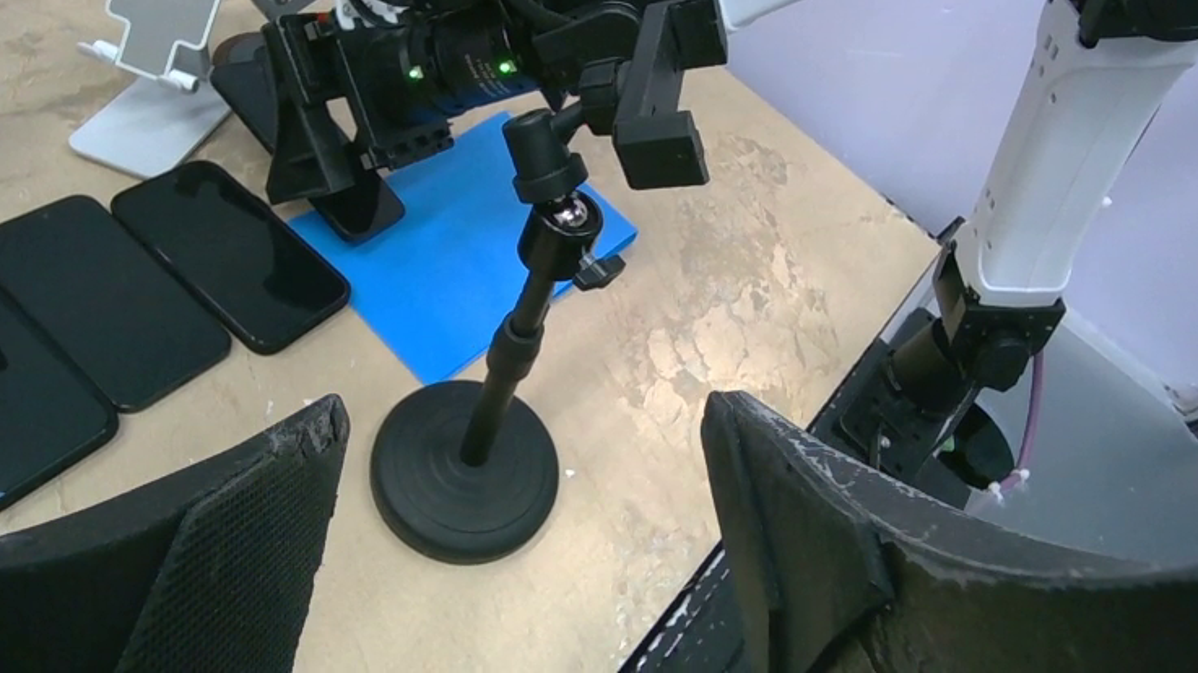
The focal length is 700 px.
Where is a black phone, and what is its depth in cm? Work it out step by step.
Pixel: (194, 217)
Edges: (192, 291), (270, 210)
Apparent size = √((270 - 192)² + (291 - 210)²) = 112 px
Physical size ≈ 7.6 cm
Distance = focal length · physical size / apparent size = 700 · 7.6 / 112 = 47.5 cm
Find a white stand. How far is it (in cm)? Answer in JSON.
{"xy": [166, 112], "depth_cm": 49.7}
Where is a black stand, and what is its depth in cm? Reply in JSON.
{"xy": [462, 462], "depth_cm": 40.7}
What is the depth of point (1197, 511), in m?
0.62
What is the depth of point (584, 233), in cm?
25.3
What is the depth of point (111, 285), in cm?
40.5
